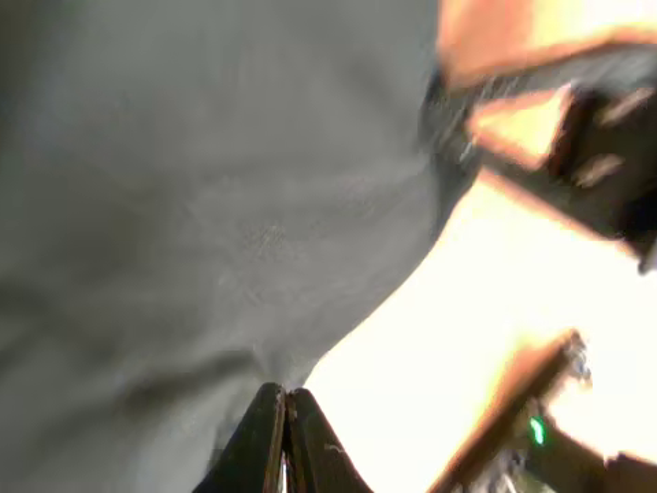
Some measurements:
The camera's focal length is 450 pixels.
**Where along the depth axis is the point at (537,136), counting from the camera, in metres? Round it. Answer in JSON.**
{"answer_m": 0.27}

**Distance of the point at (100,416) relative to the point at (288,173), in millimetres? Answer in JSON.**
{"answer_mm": 103}

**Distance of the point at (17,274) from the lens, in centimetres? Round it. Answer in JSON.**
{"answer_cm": 11}

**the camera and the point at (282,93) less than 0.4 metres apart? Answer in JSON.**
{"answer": true}

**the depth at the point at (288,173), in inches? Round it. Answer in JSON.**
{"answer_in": 6}

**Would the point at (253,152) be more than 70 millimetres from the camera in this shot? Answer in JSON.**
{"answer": true}

